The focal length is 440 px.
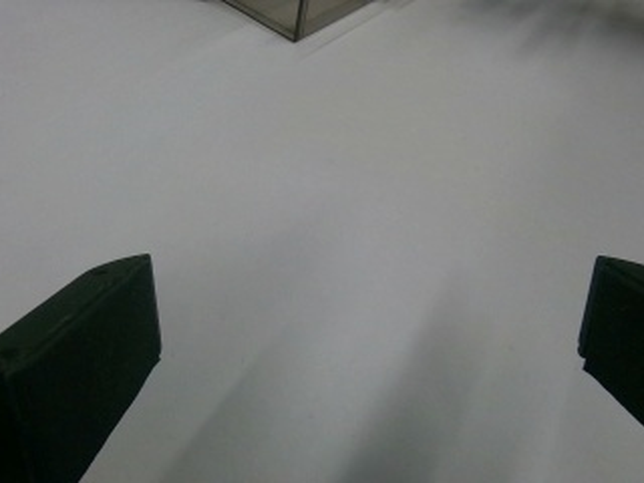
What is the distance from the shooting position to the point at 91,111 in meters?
0.192

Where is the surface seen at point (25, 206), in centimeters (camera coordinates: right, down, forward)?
(-10.6, -1.3, 15.7)

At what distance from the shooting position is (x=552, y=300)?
0.164 m

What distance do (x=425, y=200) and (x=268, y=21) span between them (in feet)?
0.499

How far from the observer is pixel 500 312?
0.517 ft

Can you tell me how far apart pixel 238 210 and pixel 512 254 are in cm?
11.1

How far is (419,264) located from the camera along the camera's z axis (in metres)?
0.166

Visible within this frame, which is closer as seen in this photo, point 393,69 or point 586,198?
point 586,198

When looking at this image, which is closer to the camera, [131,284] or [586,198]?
[131,284]

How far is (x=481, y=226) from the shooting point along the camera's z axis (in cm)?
18.3

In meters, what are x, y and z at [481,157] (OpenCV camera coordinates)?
(0.078, -0.041, 0.211)

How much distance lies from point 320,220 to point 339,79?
0.101m

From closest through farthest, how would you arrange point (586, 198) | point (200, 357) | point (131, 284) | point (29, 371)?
point (29, 371) < point (131, 284) < point (200, 357) < point (586, 198)

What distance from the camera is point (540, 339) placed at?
153 millimetres

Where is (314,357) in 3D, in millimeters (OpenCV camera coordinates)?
(-2, 36, 138)

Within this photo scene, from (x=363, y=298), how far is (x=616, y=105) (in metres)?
0.224

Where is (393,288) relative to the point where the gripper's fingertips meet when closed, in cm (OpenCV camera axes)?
(1.4, 1.0, 4.4)

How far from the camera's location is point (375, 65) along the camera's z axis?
0.817 ft

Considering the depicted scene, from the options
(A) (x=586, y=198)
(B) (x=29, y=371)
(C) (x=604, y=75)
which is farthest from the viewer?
(C) (x=604, y=75)

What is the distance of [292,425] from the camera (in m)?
0.124

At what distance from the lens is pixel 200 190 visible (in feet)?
0.568

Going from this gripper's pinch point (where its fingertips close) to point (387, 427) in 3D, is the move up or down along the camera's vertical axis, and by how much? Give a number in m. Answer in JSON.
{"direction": "down", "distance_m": 0.047}

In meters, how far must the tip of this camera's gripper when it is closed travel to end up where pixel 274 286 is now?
0.048

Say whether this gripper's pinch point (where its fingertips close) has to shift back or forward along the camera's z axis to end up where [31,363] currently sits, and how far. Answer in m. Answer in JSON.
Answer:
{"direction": "back", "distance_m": 0.061}

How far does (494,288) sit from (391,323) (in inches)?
1.78

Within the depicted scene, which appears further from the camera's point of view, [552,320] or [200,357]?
[552,320]

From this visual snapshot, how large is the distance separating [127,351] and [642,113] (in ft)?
1.020
